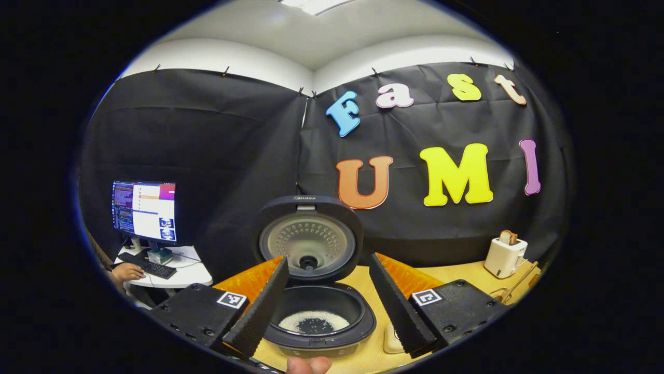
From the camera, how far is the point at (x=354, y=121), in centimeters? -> 89 cm or so.
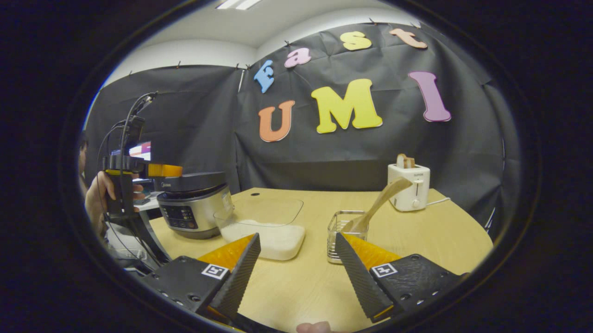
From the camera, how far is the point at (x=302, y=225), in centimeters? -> 48 cm or so.
